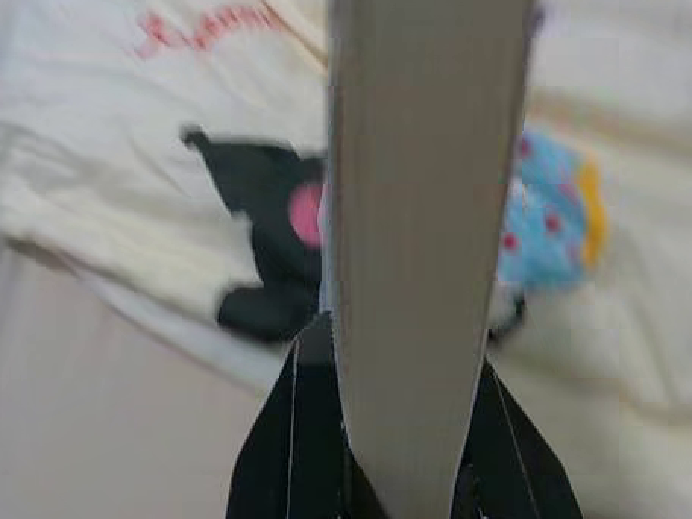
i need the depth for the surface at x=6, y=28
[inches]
22.8
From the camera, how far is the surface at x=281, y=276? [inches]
16.1
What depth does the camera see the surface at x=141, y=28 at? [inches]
20.6
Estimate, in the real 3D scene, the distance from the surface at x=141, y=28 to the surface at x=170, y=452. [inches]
13.9
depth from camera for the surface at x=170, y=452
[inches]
15.5
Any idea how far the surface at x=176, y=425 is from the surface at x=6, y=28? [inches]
17.0
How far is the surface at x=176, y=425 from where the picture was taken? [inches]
15.9
